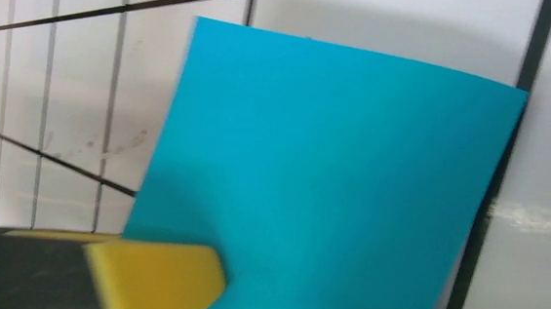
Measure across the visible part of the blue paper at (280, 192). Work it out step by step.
Real span: about 9.7 cm
Edges: (156, 150), (456, 253)
Span in the image = sqrt((456 - 156)^2 + (253 - 150)^2) = 317 px
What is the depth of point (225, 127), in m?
0.121
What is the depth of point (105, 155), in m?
0.233
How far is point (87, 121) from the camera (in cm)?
24.8
